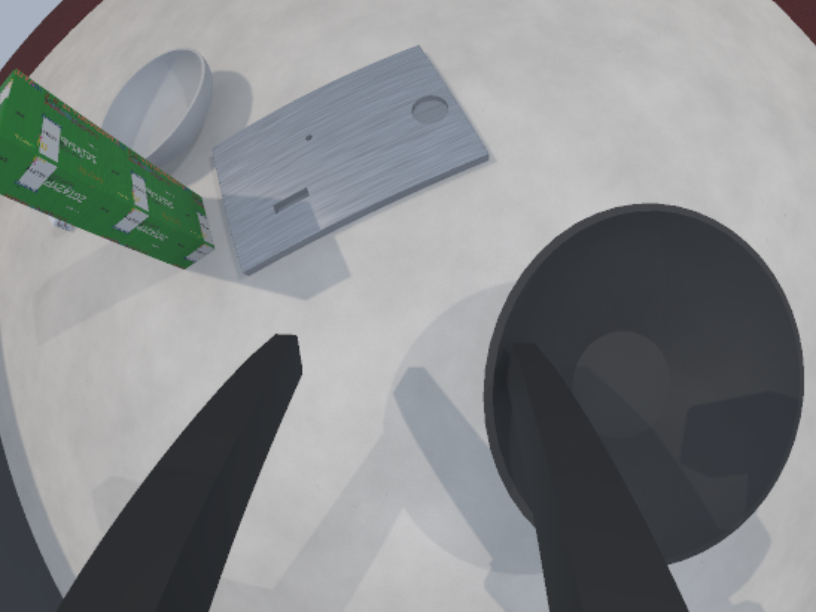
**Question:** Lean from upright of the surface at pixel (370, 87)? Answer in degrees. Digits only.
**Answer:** 90

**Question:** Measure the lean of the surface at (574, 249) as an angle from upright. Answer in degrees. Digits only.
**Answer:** 25

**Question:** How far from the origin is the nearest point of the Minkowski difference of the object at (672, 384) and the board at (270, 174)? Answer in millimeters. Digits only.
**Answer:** 80

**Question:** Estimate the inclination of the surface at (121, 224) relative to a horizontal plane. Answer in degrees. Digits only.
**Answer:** 90

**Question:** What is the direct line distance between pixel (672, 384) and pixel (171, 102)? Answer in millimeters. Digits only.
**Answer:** 383

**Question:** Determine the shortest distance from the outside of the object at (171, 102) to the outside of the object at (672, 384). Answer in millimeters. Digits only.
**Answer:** 217

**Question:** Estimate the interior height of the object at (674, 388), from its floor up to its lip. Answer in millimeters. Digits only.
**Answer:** 55

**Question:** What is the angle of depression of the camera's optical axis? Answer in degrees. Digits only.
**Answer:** 77

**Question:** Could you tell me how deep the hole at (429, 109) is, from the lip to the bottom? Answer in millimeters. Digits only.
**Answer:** 4

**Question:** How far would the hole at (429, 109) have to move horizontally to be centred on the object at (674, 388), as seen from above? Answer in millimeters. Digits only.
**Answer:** 178

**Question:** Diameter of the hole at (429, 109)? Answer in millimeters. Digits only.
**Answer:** 21

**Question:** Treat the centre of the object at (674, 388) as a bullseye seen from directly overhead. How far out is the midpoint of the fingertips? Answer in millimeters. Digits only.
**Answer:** 100

